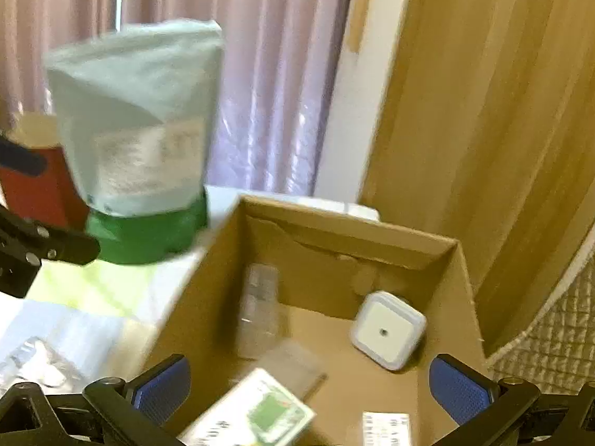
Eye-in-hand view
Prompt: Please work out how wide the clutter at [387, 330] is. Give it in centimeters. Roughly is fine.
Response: It's about 7 cm across.

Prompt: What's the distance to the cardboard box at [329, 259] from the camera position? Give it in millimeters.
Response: The camera is 393 mm from the cardboard box at [329, 259].

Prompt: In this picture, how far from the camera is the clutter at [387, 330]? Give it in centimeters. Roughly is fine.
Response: I'd estimate 38 cm.

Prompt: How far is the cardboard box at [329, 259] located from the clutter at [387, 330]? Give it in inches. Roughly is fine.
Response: Around 4 in.

